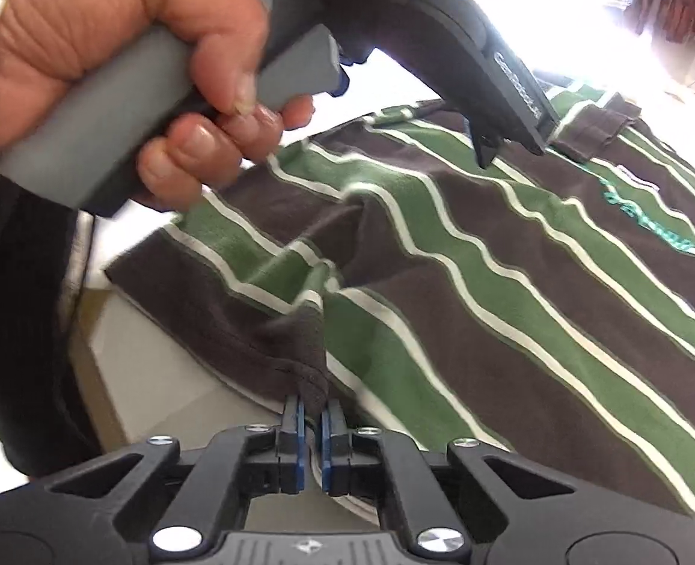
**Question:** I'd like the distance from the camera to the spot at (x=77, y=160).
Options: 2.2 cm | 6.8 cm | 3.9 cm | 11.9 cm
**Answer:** 11.9 cm

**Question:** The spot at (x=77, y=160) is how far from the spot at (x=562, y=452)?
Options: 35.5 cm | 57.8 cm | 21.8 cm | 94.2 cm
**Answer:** 21.8 cm

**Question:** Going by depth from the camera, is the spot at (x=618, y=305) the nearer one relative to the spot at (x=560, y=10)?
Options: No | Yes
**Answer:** Yes

